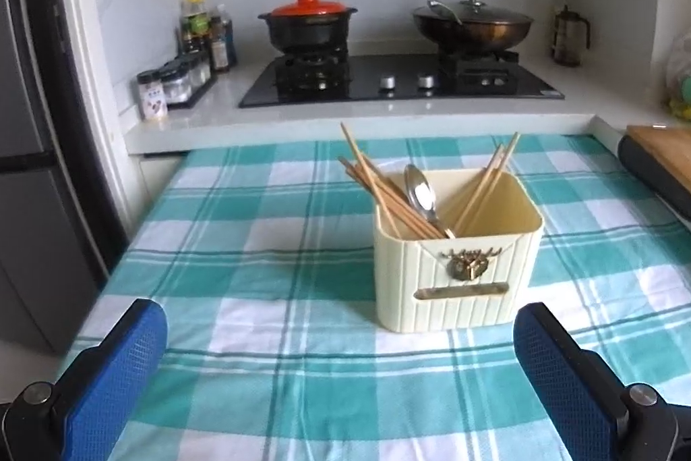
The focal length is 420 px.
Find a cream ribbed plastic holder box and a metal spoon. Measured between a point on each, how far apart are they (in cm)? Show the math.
Cream ribbed plastic holder box: pixel (433, 285), depth ≈ 38.0 cm
Metal spoon: pixel (417, 191), depth ≈ 43.2 cm
Offset in the image plane ≈ 8.9 cm
Depth offset = 43.2 - 38.0 = 5.2 cm
Total distance = √(offset in the image plane² + depth offset²) = √(8.9² + 5.2²) = 10.3 cm
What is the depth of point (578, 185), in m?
0.639
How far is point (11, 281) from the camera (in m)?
1.002
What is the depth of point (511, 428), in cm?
30.4
